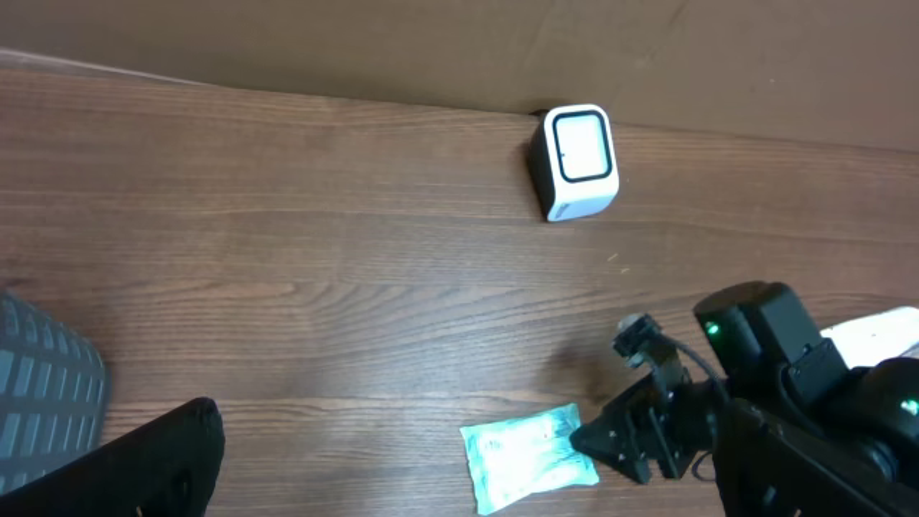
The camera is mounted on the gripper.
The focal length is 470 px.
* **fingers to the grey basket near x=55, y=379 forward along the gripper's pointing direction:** 199 millimetres.
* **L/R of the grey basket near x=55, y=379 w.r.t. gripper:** Left.
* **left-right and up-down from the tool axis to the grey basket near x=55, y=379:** 304 millimetres left, 160 millimetres down.
